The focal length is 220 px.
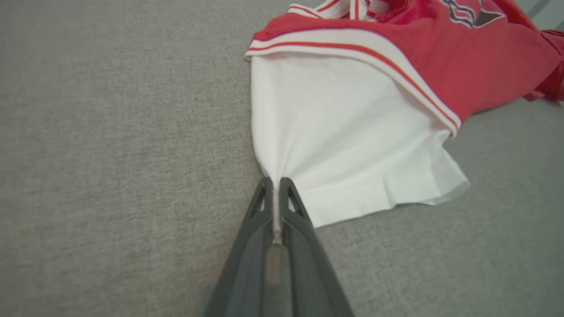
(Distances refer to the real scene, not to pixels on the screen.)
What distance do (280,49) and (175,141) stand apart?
0.09 meters

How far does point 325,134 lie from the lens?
0.389 ft

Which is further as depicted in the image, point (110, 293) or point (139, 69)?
point (139, 69)

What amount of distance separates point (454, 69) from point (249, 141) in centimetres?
15.6

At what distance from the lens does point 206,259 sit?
8.6 cm

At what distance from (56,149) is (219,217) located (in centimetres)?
8.2

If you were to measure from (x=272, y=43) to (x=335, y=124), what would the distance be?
0.07 m

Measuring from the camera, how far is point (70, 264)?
7.6cm

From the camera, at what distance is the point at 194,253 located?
0.09m

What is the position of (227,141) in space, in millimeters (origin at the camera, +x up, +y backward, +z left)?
(14, -114, 29)

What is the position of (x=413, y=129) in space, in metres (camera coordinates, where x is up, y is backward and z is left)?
(0.025, -0.134, -0.083)

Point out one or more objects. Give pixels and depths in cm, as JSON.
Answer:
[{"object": "garment", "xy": [352, 49], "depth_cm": 13.6}]

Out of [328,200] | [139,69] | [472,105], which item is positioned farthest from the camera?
[472,105]

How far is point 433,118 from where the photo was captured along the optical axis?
13.9cm

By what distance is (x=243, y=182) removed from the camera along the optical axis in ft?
0.34

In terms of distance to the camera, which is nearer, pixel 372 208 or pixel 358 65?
pixel 372 208

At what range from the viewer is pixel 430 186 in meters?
0.13

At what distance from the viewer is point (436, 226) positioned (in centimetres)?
11.7
